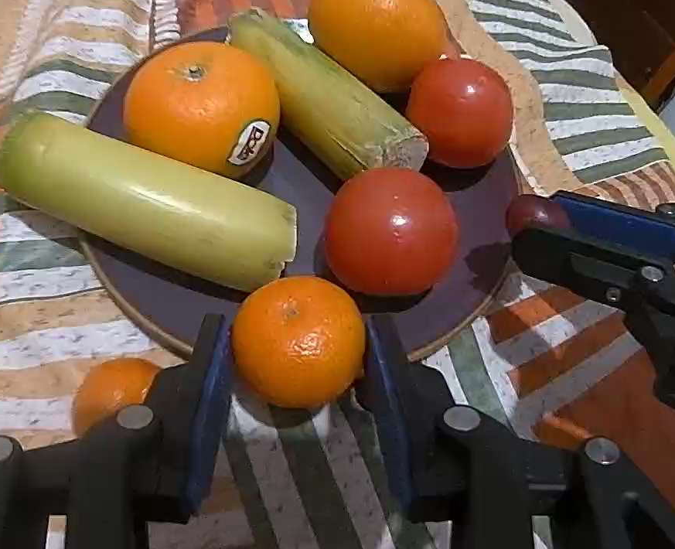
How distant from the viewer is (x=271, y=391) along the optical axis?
111 millimetres

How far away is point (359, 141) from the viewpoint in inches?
6.94

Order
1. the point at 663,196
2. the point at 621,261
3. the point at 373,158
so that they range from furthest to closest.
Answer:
the point at 663,196, the point at 373,158, the point at 621,261

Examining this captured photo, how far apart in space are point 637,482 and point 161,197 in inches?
5.74

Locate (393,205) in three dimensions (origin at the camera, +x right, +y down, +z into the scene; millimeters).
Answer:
(18, -22, 150)

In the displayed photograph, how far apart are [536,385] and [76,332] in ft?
0.575

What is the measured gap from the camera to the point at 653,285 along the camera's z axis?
0.106 metres

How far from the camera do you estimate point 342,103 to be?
180 mm

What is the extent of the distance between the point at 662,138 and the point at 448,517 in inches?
16.42

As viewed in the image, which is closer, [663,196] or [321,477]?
[321,477]

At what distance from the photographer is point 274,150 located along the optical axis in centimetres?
20.4

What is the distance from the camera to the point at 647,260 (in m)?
0.117

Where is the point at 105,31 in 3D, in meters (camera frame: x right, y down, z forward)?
(-0.120, -0.123, 0.201)

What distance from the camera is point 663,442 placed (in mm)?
176

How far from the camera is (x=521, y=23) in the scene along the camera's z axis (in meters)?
0.315

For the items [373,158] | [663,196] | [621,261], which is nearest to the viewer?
[621,261]

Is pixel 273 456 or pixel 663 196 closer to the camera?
pixel 273 456

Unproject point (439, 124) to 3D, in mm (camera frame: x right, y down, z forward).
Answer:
(42, -60, 182)

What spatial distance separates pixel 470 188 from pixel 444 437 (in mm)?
152

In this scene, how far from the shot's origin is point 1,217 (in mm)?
154

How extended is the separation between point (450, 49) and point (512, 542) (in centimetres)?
27.7

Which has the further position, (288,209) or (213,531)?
(288,209)

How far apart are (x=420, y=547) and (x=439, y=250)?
10.1cm
